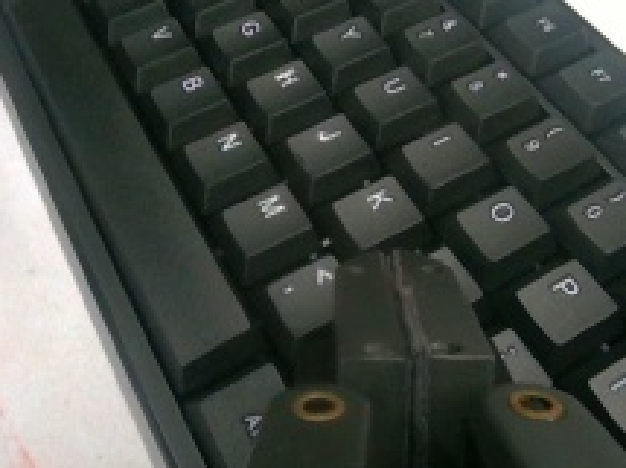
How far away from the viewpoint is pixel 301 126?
13.7 cm

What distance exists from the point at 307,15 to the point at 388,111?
0.04 metres

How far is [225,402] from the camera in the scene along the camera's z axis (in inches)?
4.10

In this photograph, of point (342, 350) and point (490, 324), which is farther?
point (490, 324)

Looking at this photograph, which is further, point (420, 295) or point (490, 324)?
point (490, 324)

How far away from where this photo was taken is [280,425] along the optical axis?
0.07 metres

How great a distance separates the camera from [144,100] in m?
0.14

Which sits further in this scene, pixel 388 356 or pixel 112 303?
pixel 112 303

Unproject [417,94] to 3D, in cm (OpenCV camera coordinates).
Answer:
(2.2, -3.0, 13.6)

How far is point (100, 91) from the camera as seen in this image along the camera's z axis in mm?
145

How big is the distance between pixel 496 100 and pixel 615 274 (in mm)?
44

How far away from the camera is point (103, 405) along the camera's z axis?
124 millimetres

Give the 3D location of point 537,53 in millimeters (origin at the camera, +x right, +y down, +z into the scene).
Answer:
(50, -40, 141)

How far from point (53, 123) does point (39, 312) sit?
0.139 feet

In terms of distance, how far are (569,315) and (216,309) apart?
0.203 feet

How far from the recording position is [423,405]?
7.2cm

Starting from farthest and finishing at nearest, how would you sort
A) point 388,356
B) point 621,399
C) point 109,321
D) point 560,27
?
1. point 560,27
2. point 109,321
3. point 621,399
4. point 388,356

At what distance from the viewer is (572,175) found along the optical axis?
0.12 metres

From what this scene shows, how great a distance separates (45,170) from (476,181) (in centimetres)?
9.2

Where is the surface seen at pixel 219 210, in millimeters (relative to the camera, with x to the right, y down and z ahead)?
(-18, -5, 127)

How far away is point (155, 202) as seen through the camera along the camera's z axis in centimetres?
12.8

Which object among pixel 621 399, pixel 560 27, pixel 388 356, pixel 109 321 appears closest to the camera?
pixel 388 356

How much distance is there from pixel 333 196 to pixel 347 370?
0.06 m
